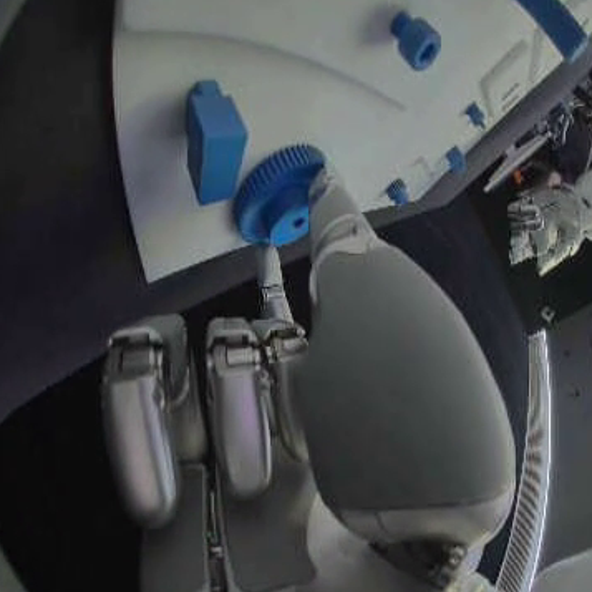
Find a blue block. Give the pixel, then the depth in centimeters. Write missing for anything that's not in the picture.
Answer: [216, 140], 5 cm
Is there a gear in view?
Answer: yes
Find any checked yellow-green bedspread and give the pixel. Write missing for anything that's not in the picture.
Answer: missing
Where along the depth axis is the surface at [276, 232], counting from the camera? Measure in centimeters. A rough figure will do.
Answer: Looks like 11 cm.
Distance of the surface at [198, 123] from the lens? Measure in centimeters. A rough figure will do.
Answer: It's about 5 cm away.
